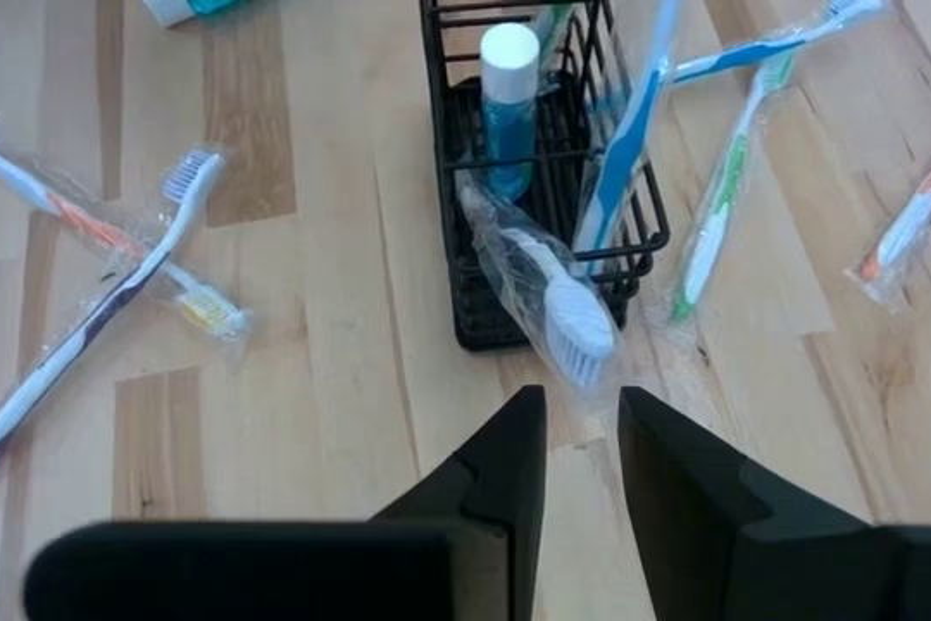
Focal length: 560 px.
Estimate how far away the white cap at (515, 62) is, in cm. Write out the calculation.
Physical span ~ 2.1 cm
Endpoints: (481, 62), (537, 62)
Span in pixels = 537 - 481 = 56 px
Distance from the camera = focal length * physical span / span in pixels = 560 * 2.1 / 56 = 21.0 cm
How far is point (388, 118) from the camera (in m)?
0.32
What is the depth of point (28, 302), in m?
0.27
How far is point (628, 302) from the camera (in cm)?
28.5
